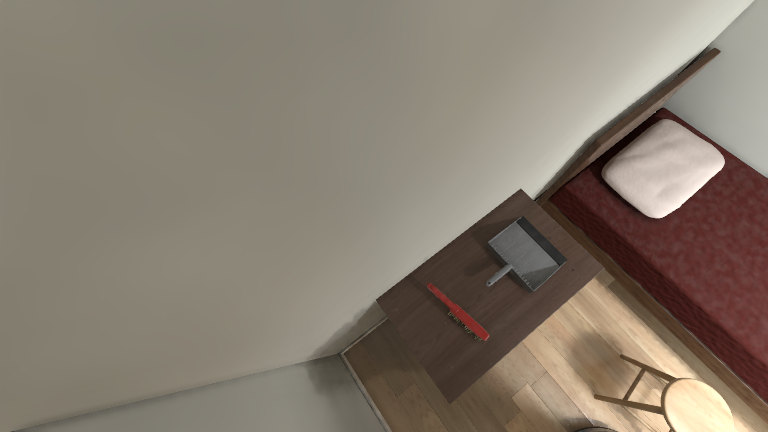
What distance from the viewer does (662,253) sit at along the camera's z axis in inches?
63.06

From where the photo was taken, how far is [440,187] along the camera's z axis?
63.7 centimetres

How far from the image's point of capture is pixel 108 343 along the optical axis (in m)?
0.333

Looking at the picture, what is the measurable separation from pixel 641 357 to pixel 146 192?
261.7cm

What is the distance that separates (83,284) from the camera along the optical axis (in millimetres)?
249

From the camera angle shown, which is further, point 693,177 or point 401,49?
point 693,177

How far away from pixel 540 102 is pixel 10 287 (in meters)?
0.750

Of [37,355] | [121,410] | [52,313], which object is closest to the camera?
[52,313]

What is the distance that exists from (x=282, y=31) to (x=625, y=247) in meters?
2.042

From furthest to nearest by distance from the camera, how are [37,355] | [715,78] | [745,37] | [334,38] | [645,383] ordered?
[645,383], [715,78], [745,37], [37,355], [334,38]

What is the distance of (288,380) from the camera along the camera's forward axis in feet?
3.514

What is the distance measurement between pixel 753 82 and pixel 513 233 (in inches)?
60.50

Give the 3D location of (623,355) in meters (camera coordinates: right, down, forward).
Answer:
(1.482, 0.863, 1.912)

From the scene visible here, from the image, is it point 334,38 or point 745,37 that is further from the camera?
point 745,37

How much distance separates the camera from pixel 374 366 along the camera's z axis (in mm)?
2011

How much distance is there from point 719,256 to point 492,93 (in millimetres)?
1959

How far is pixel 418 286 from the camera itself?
1245 millimetres

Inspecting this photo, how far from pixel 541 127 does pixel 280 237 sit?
698 mm

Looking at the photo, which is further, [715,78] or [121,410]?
[715,78]

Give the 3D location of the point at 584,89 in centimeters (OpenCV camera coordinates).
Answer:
(48.7, -30.7, 75.0)

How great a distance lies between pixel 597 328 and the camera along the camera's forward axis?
78.75 inches

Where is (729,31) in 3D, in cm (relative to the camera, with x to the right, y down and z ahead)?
(169.9, -90.7, 151.9)

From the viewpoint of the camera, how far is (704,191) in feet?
5.598
